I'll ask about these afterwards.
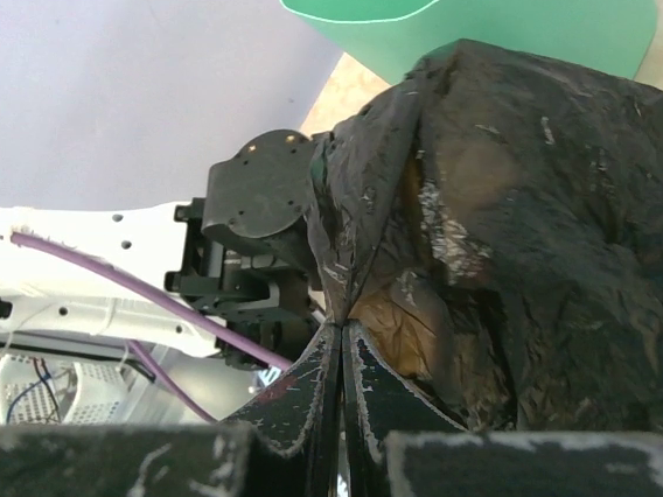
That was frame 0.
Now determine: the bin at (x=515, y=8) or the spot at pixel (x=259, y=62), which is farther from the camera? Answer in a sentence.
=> Of the two, the bin at (x=515, y=8) and the spot at pixel (x=259, y=62), the farther is the spot at pixel (x=259, y=62).
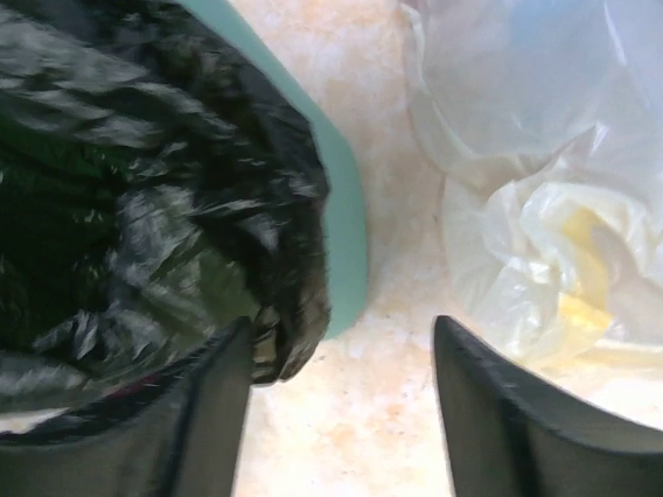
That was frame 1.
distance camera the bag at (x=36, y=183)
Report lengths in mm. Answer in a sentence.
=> Looking through the camera, the bag at (x=36, y=183) is about 316 mm away.
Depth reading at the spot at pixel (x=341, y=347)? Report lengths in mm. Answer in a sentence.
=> Along the camera's viewing axis, the spot at pixel (x=341, y=347) is 404 mm out.
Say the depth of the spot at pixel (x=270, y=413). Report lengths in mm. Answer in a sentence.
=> The depth at the spot at pixel (x=270, y=413) is 420 mm.
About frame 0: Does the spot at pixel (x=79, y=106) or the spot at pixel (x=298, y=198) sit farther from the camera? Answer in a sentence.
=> Of the spot at pixel (x=79, y=106) and the spot at pixel (x=298, y=198), the one with the larger depth is the spot at pixel (x=79, y=106).
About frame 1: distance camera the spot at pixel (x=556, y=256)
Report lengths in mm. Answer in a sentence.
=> Along the camera's viewing axis, the spot at pixel (x=556, y=256) is 263 mm out.
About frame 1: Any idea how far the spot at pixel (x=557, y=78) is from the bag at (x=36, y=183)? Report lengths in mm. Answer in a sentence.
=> As the crow flies, the spot at pixel (x=557, y=78) to the bag at (x=36, y=183) is 304 mm.
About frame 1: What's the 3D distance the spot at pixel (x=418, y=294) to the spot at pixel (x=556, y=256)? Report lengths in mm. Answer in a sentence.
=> The real-world distance between the spot at pixel (x=418, y=294) and the spot at pixel (x=556, y=256) is approximately 138 mm.
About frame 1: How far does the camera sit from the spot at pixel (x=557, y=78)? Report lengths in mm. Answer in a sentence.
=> The distance from the camera to the spot at pixel (x=557, y=78) is 247 mm.
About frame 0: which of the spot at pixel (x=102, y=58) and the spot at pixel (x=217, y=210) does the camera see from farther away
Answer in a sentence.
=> Given the spot at pixel (x=102, y=58) and the spot at pixel (x=217, y=210), the farther one from the lens is the spot at pixel (x=102, y=58).
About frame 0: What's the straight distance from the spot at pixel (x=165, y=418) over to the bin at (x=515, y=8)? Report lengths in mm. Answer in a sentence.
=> The segment joining the spot at pixel (x=165, y=418) and the bin at (x=515, y=8) has a length of 764 mm.
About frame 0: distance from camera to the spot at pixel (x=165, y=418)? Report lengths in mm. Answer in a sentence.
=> The estimated depth of the spot at pixel (x=165, y=418) from the camera is 818 mm.
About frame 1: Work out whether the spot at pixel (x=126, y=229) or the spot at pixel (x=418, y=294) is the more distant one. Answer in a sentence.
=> Of the spot at pixel (x=126, y=229) and the spot at pixel (x=418, y=294), the one farther from the camera is the spot at pixel (x=418, y=294).
